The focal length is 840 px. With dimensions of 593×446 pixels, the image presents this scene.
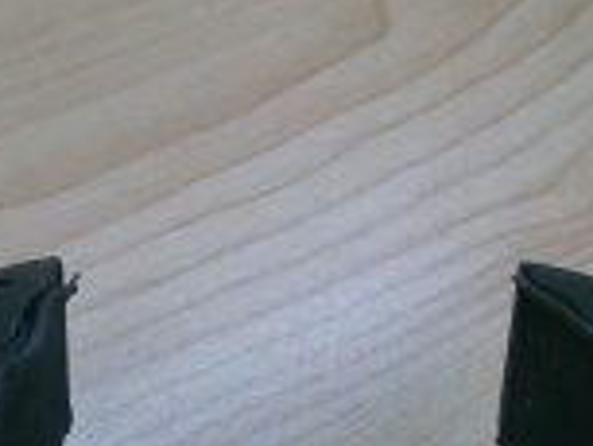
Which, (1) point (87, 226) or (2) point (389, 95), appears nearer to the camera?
(1) point (87, 226)

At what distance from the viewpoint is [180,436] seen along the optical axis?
0.429 feet

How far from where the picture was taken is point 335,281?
154 mm

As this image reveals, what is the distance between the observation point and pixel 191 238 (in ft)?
0.51

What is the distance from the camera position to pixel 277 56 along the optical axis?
192 mm

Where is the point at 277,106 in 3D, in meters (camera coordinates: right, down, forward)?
(-0.005, -0.024, 0.182)

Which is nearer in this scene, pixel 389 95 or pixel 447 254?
pixel 447 254

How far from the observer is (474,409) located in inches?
5.55

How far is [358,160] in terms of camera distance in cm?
17.4

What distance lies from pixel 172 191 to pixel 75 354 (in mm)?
40

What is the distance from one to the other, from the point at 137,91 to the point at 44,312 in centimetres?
10.1

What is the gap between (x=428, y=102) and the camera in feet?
0.62

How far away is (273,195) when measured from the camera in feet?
0.54

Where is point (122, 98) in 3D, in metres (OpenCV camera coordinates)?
(-0.037, -0.026, 0.178)

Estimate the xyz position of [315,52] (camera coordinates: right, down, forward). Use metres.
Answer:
(0.004, -0.038, 0.195)

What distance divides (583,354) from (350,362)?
2.50 inches

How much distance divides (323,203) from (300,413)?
1.80 inches

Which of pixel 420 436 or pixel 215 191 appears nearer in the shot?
pixel 420 436

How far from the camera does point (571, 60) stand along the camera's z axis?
203 millimetres

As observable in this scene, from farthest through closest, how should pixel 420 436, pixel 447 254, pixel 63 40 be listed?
1. pixel 63 40
2. pixel 447 254
3. pixel 420 436

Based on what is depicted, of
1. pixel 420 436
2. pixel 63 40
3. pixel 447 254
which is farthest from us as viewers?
pixel 63 40

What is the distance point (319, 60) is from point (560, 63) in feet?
0.18

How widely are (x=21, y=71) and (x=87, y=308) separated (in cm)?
6.4
